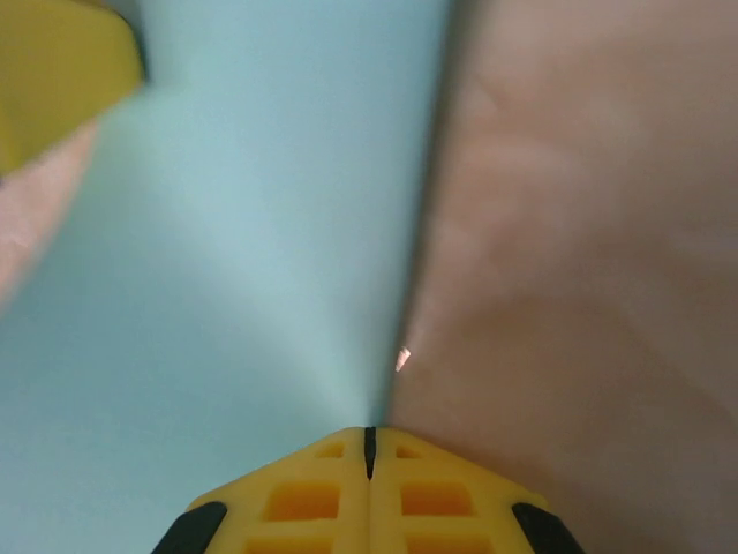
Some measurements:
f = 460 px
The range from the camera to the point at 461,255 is 8 cm.
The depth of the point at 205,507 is 6 cm.
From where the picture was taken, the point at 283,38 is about 9 cm away.
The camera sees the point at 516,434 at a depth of 8 cm.
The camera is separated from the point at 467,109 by 7 cm.
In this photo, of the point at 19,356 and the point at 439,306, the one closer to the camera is the point at 439,306.
